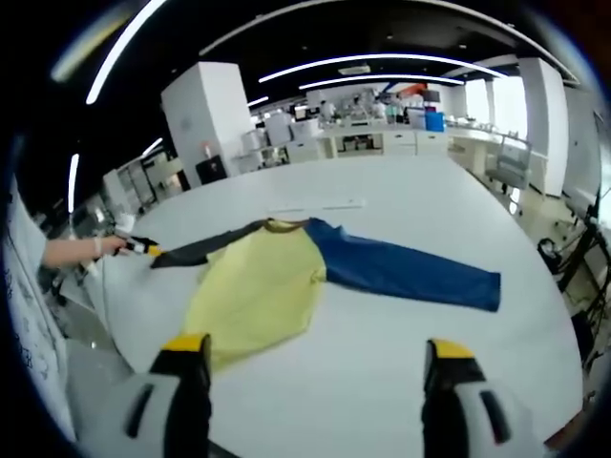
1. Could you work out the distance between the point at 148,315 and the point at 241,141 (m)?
3.06 metres
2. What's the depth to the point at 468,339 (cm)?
18 centimetres
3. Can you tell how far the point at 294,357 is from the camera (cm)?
24 centimetres
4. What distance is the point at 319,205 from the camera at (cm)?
58 centimetres
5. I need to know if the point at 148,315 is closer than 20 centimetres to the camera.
No
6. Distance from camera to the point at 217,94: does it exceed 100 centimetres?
Yes
